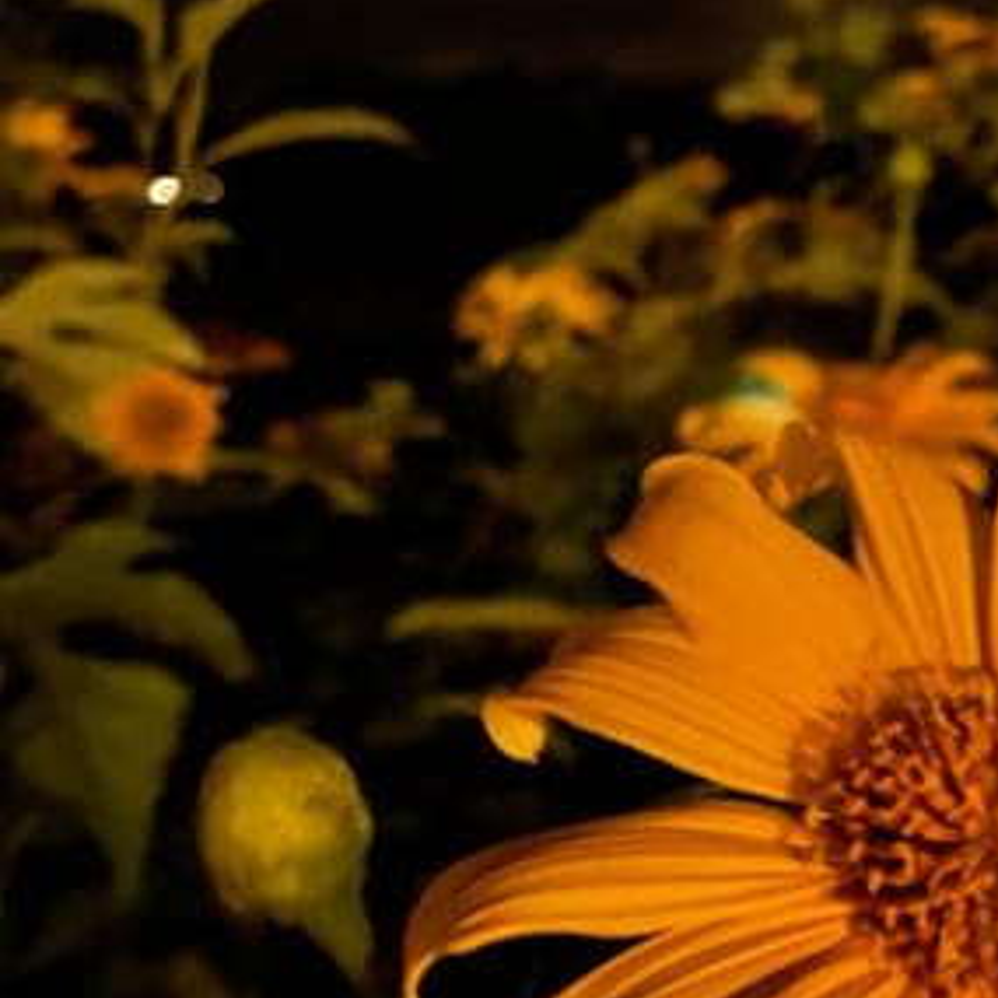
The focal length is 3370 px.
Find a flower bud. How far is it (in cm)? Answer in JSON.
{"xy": [288, 838], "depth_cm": 29.5}
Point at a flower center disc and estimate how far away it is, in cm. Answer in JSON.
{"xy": [975, 828], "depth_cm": 31.4}
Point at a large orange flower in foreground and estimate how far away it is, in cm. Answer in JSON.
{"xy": [975, 870], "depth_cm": 30.9}
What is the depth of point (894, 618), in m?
0.331
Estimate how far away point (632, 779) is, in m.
0.328
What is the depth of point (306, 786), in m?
0.298
